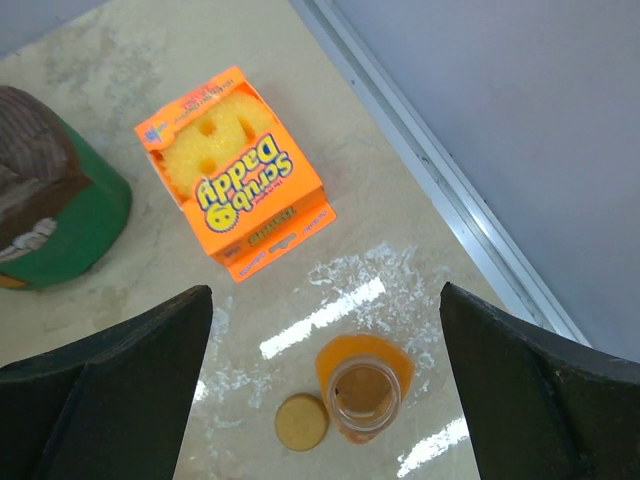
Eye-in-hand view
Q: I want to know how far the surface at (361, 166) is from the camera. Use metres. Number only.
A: 0.35
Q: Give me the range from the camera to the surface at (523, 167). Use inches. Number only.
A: 11
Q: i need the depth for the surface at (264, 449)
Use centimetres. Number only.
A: 30
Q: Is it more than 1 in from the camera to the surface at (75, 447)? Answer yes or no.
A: Yes
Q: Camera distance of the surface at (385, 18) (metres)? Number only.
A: 0.36
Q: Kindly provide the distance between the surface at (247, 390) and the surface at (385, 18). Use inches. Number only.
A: 14
